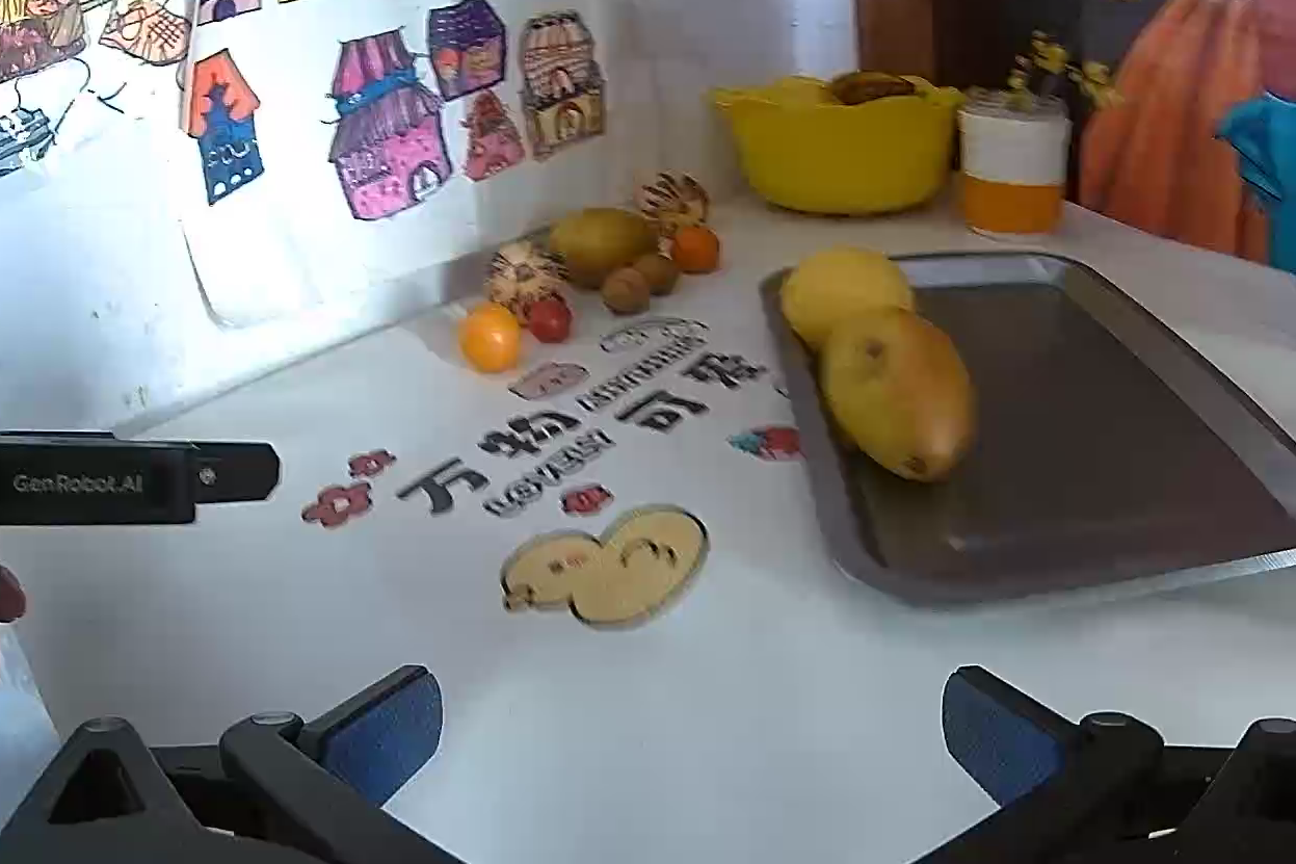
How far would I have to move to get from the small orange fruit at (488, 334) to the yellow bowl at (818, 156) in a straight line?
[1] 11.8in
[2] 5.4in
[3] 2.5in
1
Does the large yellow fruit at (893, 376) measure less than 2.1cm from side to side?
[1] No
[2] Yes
1
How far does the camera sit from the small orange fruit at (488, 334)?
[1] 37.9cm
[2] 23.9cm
1
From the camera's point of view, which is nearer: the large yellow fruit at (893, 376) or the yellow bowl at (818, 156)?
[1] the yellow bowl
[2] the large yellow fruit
2
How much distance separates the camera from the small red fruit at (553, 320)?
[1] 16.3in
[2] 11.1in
1
